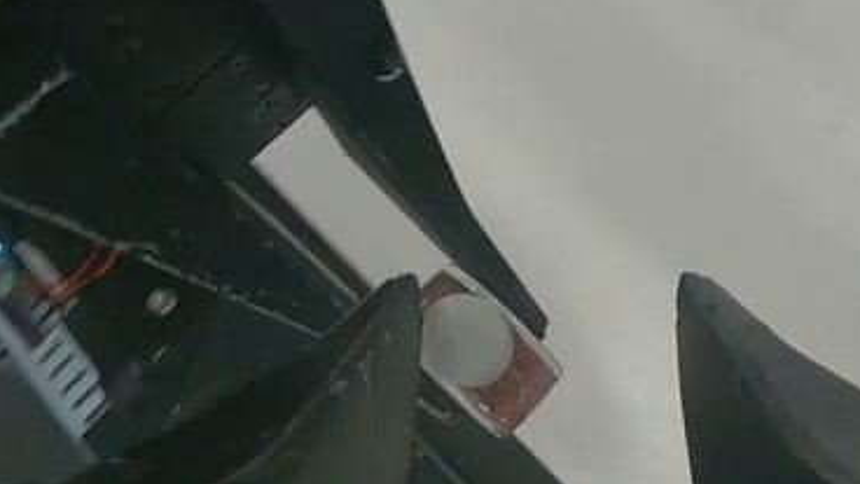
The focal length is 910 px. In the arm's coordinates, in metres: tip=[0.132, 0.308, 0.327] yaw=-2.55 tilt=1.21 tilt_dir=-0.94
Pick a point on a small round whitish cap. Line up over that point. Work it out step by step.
Small round whitish cap: at (468, 333)
Going straight down, the gripper lands at: (626, 425)
Error right in the picture: about -0.019 m
Error up in the picture: about -0.002 m
Picture right, in the arm's axes = (cos(yaw), sin(yaw)) = (cos(-2.55), sin(-2.55)) = (-0.830, -0.558)
Picture up, in the arm's axes = (-sin(yaw), cos(yaw)) = (0.558, -0.830)
Move = error right * picture right + error up * picture up = -0.019 * (-0.830, -0.558) + (-0.002) * (0.558, -0.830) = (0.015, 0.012) m
Target = tip + move = (0.132, 0.308) + (0.015, 0.012) = (0.147, 0.320) m
Length of the move = sqrt(0.015^2 + 0.012^2) = 0.019 m
Lined up before the move (within 0.02 m)? 0.019 < 0.02, so yes
